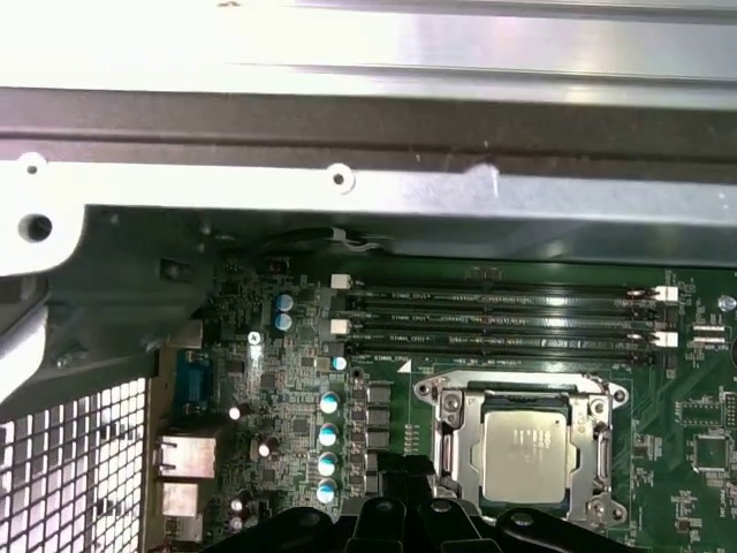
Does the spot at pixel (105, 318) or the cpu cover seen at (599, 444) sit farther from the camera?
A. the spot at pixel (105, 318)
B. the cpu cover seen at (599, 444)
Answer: B
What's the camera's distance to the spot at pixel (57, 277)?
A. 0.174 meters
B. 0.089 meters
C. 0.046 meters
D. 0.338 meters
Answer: B
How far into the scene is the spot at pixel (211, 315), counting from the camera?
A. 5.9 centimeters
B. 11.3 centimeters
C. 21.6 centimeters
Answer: C
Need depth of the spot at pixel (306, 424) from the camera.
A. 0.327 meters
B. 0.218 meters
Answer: B
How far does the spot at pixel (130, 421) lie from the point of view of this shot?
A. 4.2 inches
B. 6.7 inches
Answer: B
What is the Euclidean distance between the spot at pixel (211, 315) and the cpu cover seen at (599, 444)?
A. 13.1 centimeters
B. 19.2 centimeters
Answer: B
